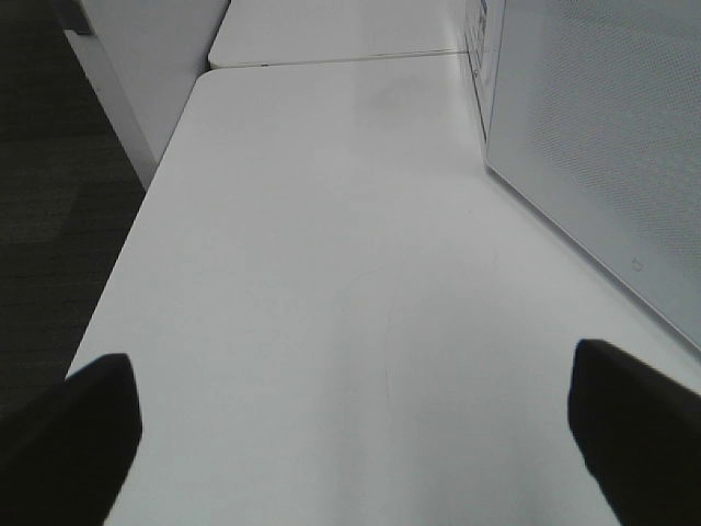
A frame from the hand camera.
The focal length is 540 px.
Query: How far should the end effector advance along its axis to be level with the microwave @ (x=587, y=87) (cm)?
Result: 28.3 cm
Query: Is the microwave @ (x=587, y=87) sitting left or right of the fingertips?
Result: Right
